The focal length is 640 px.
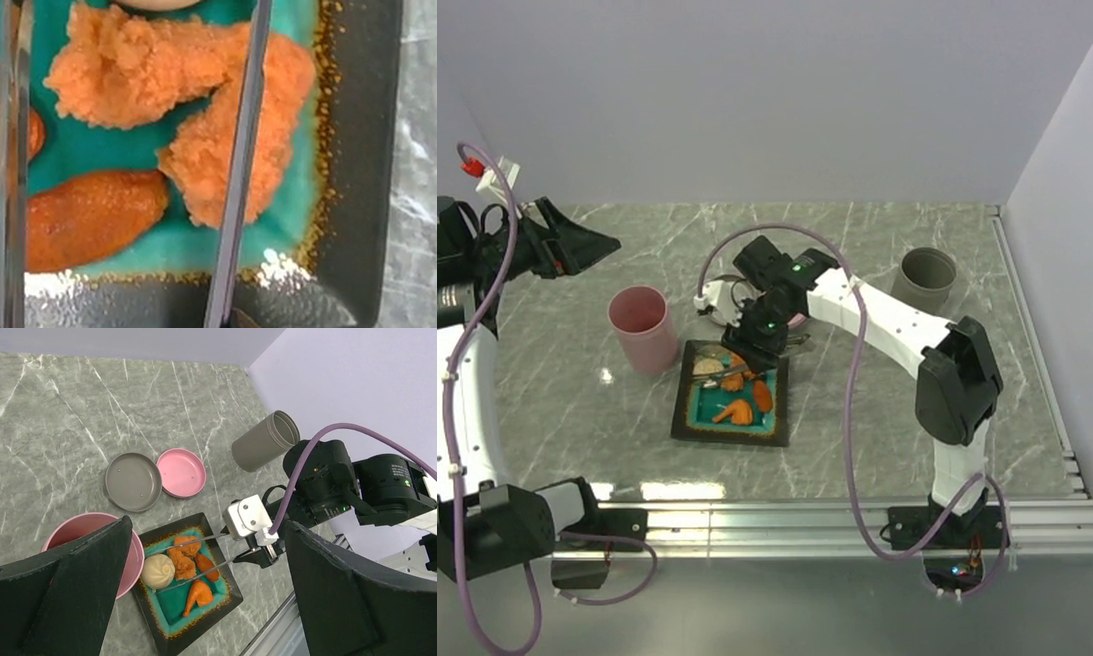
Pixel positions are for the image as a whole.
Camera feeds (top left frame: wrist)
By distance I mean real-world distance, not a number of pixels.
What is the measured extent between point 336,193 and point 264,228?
1.13 inches

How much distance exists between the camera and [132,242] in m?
0.244

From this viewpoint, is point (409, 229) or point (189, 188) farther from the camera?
point (409, 229)

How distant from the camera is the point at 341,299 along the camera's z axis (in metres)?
0.243

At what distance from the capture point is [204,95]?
0.707 feet

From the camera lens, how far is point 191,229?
24.4cm

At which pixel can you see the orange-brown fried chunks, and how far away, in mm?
(152, 64), 199 mm

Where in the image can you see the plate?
(351, 292)

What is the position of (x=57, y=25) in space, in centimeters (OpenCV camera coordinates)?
(-5.6, -4.8, 22.4)

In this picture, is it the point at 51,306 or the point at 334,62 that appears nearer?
the point at 334,62

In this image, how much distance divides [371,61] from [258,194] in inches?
2.25

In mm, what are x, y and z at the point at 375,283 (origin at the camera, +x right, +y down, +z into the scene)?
(57, 44, 239)

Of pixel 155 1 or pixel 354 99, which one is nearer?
pixel 155 1

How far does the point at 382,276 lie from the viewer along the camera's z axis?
0.239 meters

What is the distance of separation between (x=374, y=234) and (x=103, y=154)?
0.333ft

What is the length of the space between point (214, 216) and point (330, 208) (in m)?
0.045

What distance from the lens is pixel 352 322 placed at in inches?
9.58

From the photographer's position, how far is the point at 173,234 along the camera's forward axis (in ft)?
0.800

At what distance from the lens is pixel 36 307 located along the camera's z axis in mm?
244
